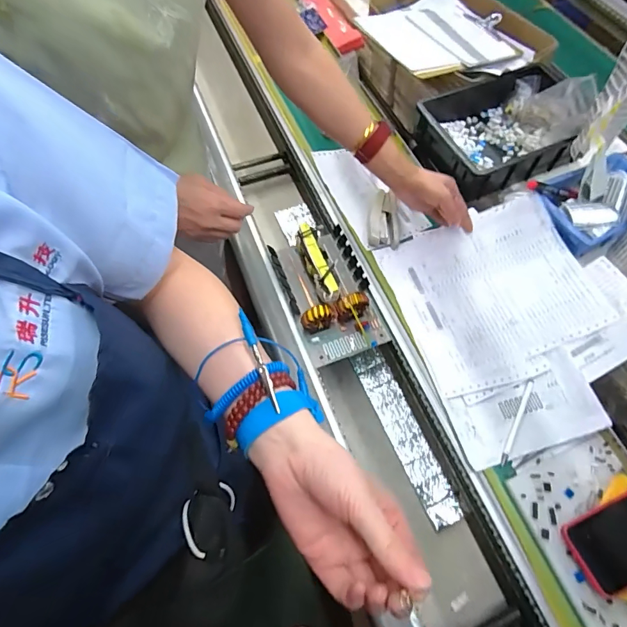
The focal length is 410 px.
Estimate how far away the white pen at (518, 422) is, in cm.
58.2
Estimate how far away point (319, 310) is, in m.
0.646
